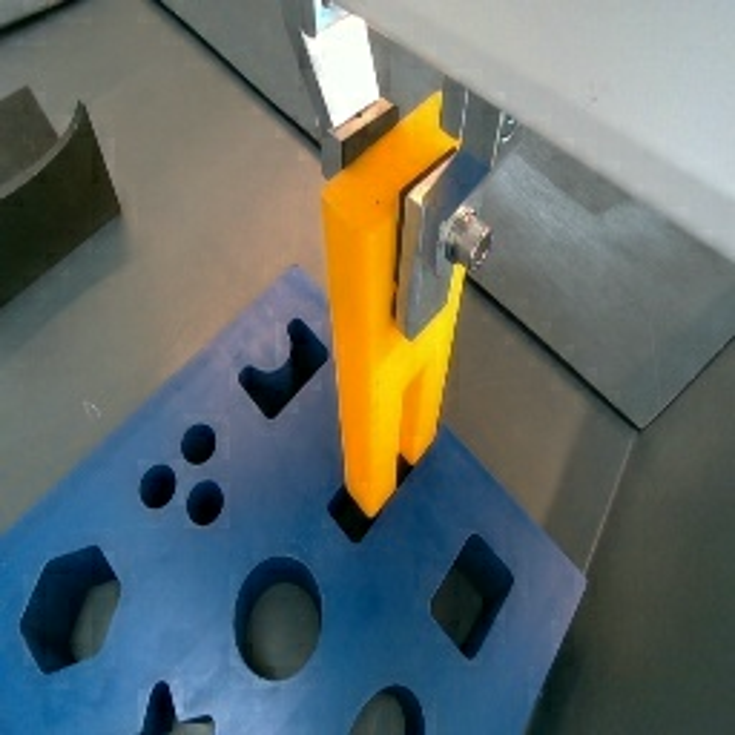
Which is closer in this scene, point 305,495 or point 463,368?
point 305,495

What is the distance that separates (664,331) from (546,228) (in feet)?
0.334

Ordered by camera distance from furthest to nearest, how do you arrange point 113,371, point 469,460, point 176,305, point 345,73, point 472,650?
point 176,305 → point 113,371 → point 469,460 → point 472,650 → point 345,73

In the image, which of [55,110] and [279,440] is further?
[55,110]

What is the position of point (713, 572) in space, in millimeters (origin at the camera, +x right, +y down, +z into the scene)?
(175, 75, 219)

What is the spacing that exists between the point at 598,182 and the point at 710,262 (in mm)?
87

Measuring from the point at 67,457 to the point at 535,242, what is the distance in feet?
1.168

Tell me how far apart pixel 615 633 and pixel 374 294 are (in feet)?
0.728

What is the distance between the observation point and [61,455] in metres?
0.289

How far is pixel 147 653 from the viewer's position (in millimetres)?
207

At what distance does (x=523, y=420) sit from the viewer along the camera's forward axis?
334 mm

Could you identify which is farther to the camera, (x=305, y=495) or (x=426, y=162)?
(x=305, y=495)

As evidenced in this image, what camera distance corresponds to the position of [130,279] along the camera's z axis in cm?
34.9

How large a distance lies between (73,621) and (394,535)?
0.594 ft

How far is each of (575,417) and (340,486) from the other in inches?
7.80

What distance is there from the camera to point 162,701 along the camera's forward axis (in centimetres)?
21.1

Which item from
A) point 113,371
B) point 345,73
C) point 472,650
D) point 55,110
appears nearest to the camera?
point 345,73

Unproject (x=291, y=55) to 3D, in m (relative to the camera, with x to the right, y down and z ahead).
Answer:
(-0.064, -0.225, 0.427)

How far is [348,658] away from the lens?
215mm

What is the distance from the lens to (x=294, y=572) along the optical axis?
0.816 ft

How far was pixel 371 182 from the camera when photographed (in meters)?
0.119

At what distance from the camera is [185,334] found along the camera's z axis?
0.334 metres

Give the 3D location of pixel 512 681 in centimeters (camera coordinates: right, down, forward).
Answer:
(7.5, 11.4, 21.8)
